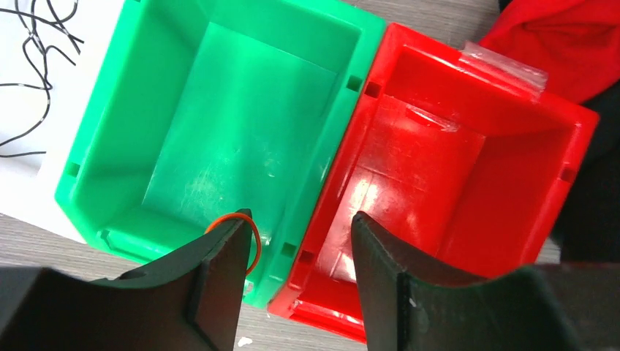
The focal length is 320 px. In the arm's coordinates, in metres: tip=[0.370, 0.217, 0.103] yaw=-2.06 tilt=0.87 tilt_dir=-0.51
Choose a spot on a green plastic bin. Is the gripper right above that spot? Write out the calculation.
Green plastic bin: pixel (224, 96)
Spot straight below the gripper: (299, 215)
Offset right in the picture: about -0.053 m
Offset up in the picture: about 0.077 m
Picture right, in the arm's axes = (cos(yaw), sin(yaw)) = (cos(-2.06), sin(-2.06)) = (-0.470, -0.883)
Picture up, in the arm's axes = (-sin(yaw), cos(yaw)) = (0.883, -0.470)
Move = offset right * picture right + offset up * picture up = -0.053 * (-0.470, -0.883) + 0.077 * (0.883, -0.470) = (0.093, 0.011) m
New position = tip + move = (0.370, 0.217) + (0.093, 0.011) = (0.463, 0.228) m
Length of the move = sqrt(0.093^2 + 0.011^2) = 0.094 m
Lined up (within 0.02 m)? 0.094 >= 0.02, so no
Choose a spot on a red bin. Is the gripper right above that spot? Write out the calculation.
Red bin: pixel (461, 151)
Spot straight below the gripper: (299, 215)
Offset right in the picture: about 0.123 m
Offset up in the picture: about 0.039 m
Picture right, in the arm's axes = (cos(yaw), sin(yaw)) = (cos(-2.06), sin(-2.06)) = (-0.470, -0.883)
Picture up, in the arm's axes = (-sin(yaw), cos(yaw)) = (0.883, -0.470)
Move = offset right * picture right + offset up * picture up = 0.123 * (-0.470, -0.883) + 0.039 * (0.883, -0.470) = (-0.023, -0.127) m
New position = tip + move = (0.370, 0.217) + (-0.023, -0.127) = (0.347, 0.090) m
Length of the move = sqrt((-0.023)^2 + (-0.127)^2) = 0.129 m
Lined up (within 0.02 m)? 0.129 >= 0.02, so no
